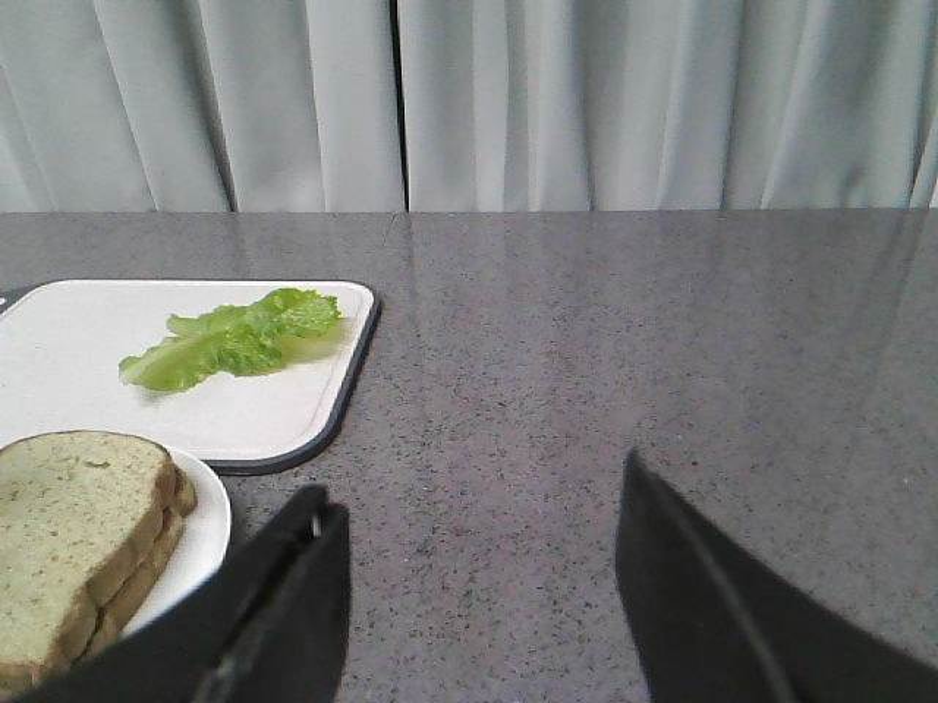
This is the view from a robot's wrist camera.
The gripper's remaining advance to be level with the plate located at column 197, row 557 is 0.200 m.
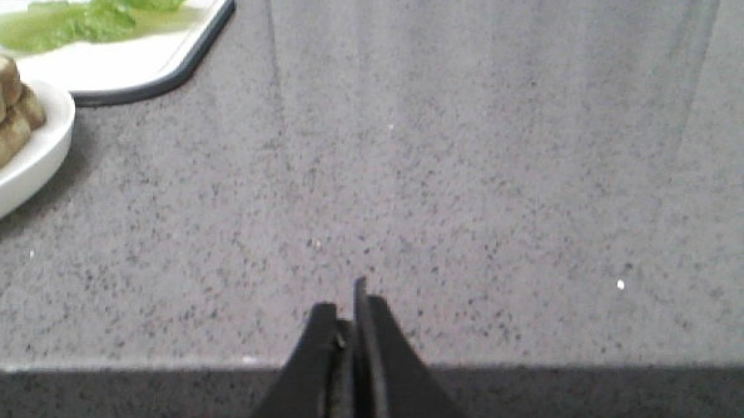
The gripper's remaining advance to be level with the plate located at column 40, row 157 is 0.159 m.
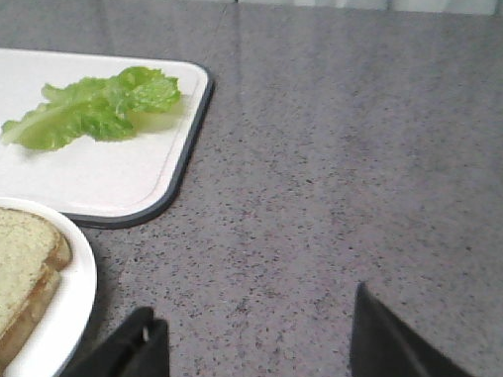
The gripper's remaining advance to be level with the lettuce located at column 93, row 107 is 0.336 m.
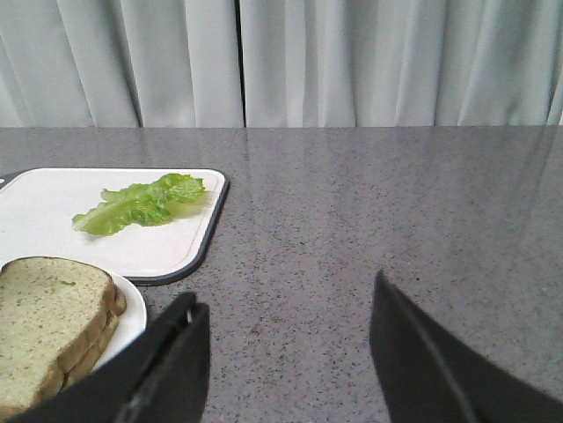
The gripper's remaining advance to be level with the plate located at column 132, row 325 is 0.205 m.
